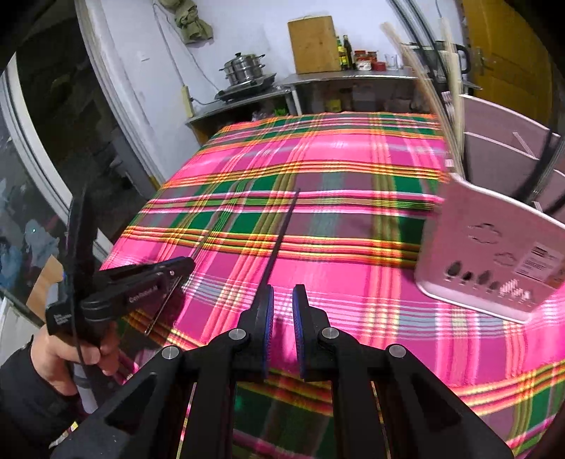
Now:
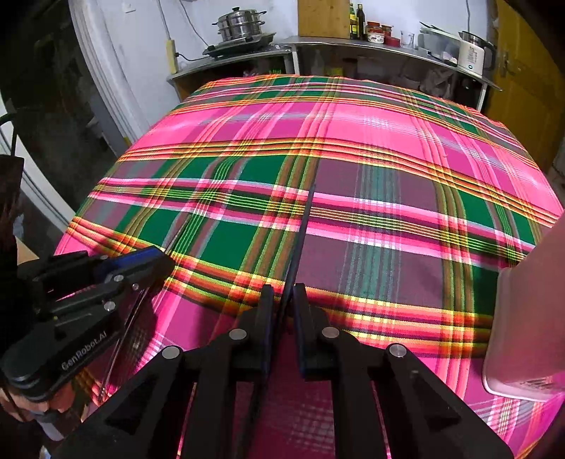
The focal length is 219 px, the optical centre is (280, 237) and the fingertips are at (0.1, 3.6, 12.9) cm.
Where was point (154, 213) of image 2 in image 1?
[197, 215]
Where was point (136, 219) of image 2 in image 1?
[184, 219]
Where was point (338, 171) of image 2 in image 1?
[309, 178]
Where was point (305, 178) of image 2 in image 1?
[289, 184]
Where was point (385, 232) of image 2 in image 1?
[333, 204]
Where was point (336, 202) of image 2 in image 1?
[307, 195]
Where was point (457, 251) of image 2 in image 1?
[386, 209]
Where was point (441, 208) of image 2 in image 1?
[375, 188]
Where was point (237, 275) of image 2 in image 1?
[247, 241]
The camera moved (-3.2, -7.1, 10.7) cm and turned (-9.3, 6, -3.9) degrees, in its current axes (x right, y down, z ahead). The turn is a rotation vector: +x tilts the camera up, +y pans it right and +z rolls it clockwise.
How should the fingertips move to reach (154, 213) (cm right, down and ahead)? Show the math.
In image 1: (197, 215)
Lens distortion: significant, but it mostly cancels in the depth
Without the rotation = (197, 215) rotated by (9.3, -6, 3.9) degrees = (169, 169)
Parallax in y = 169 - 213 = -44 px
Pixels from centre = 169 - 237 = -68 px
Depth = (focal length * move down - pixels from centre * move ahead) / parallax = (219 * (-7.1) - (-68) * 10.7) / (-44) = (-1554.9 - (-727.6)) / (-44) = -827.3 / (-44) = 18.8 cm
Right of the camera ≈ -12.4 cm
Down from the camera ≈ -2.3 cm
From the fingertips = (right, down, depth) - fingertips = (-12.4, -2.3, 18.8) - (0.1, 3.6, 12.9) = (-12.5, -5.9, 5.9) cm
Between the fingers? no
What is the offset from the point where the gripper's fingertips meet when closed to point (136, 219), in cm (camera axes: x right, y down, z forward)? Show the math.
In image 1: (184, 219)
Lens distortion: significant, but it mostly cancels in the depth
Without the rotation = (184, 219) rotated by (9.3, -6, 3.9) degrees = (155, 172)
Parallax in y = 172 - 219 = -47 px
Pixels from centre = 172 - 237 = -65 px
Depth = (focal length * move down - pixels from centre * move ahead) / parallax = (219 * (-7.1) - (-65) * 10.7) / (-47) = (-1554.9 - (-695.5)) / (-47) = -859.4 / (-47) = 18.3 cm
Right of the camera ≈ -14.4 cm
Down from the camera ≈ -1.8 cm
From the fingertips = (right, down, depth) - fingertips = (-14.4, -1.8, 18.3) - (0.1, 3.6, 12.9) = (-14.5, -5.4, 5.4) cm
Between the fingers? no
